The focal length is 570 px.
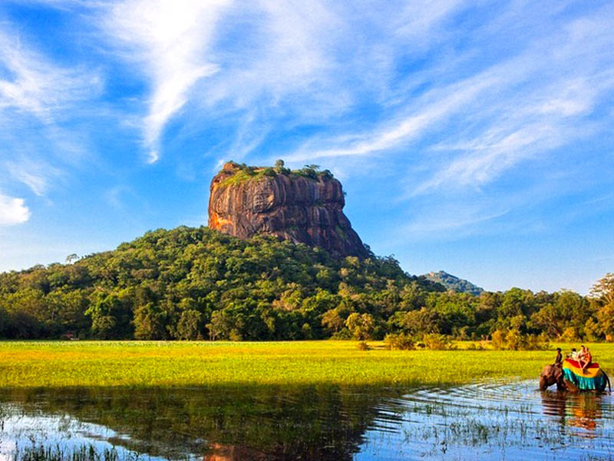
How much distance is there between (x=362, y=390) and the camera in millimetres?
21547

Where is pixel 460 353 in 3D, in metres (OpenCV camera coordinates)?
(12.50, 10.00, 46.53)

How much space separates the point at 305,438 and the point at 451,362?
2552 cm

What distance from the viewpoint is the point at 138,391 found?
68.6ft

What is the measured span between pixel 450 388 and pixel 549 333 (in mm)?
63582

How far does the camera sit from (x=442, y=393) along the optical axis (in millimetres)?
20969

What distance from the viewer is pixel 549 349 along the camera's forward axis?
53.7 meters

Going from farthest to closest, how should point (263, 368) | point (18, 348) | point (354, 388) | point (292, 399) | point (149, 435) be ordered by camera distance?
point (18, 348) > point (263, 368) > point (354, 388) > point (292, 399) > point (149, 435)

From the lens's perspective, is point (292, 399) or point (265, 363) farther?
point (265, 363)

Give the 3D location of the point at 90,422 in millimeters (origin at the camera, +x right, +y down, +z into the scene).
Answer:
(-5525, 4900, 14602)

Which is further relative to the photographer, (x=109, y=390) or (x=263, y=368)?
(x=263, y=368)

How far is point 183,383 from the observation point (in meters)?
23.7

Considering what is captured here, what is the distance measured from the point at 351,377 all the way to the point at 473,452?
1473cm

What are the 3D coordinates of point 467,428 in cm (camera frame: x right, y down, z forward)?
(393, 486, 1408)

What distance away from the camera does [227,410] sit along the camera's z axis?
1645cm

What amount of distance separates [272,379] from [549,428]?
1329 centimetres

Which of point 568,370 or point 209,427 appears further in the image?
point 568,370

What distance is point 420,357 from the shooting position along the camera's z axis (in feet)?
136

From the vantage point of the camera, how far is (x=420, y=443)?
1245cm

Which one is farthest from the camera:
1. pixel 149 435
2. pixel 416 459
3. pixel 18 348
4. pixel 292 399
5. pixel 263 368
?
pixel 18 348

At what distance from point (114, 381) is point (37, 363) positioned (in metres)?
11.7

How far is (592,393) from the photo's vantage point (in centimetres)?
2106

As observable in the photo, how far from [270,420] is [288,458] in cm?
400
